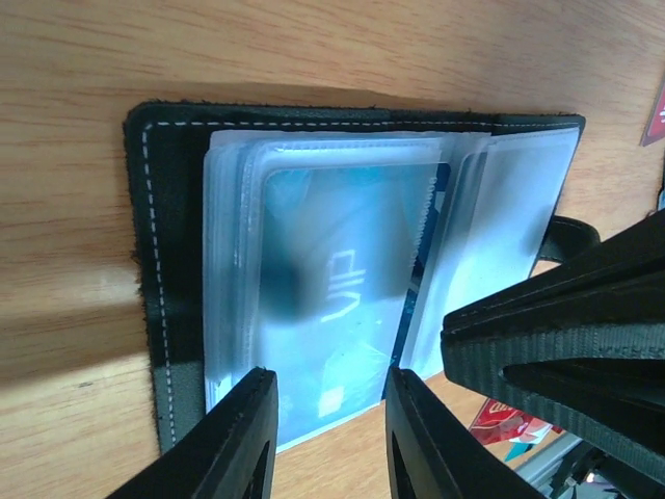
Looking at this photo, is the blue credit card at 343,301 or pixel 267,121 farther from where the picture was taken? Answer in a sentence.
The blue credit card at 343,301 sits farther back.

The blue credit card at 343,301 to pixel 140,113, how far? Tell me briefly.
Roughly 6.5 cm.

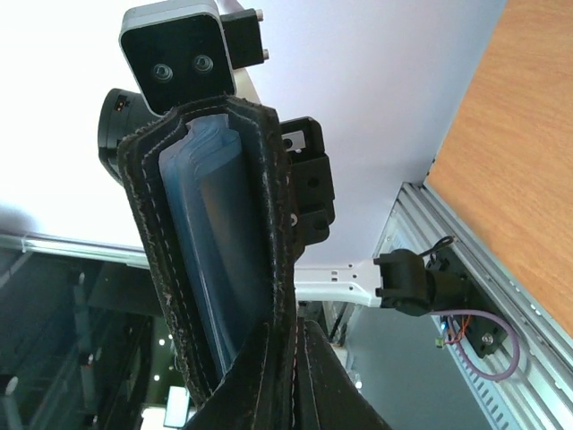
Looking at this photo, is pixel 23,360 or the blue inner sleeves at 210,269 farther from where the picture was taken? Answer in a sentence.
Pixel 23,360 sits farther back.

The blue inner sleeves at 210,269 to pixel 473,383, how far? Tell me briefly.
Roughly 56.4 cm.

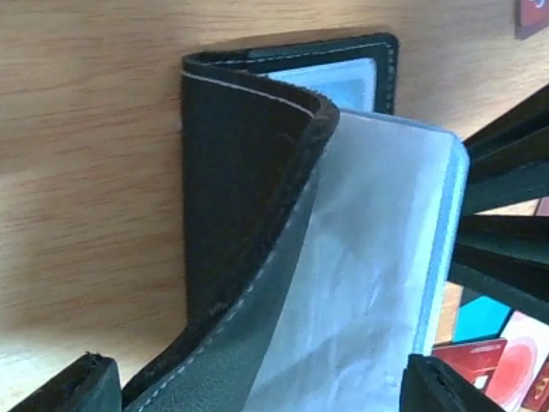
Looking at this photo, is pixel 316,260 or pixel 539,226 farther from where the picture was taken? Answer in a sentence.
Pixel 539,226 sits farther back.

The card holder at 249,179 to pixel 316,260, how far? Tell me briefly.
Roughly 2.4 cm.

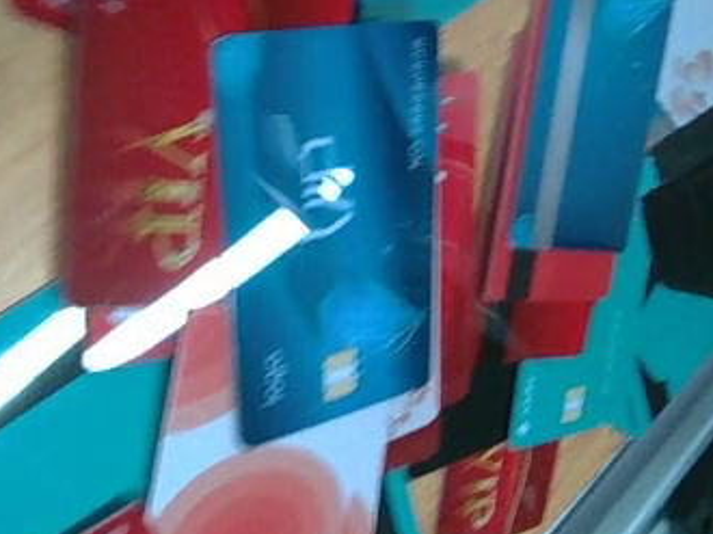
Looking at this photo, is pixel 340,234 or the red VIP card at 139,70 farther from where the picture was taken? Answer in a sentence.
Pixel 340,234 sits farther back.

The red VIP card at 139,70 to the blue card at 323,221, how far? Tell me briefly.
Roughly 5.0 cm.

